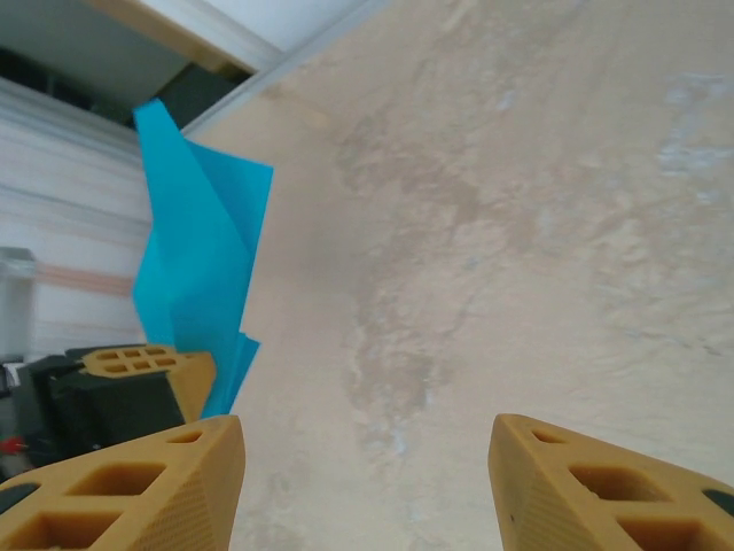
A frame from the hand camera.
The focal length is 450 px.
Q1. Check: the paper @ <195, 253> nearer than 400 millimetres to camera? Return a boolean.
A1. true

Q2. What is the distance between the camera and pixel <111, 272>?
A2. about 734 millimetres

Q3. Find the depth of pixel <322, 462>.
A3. about 377 millimetres

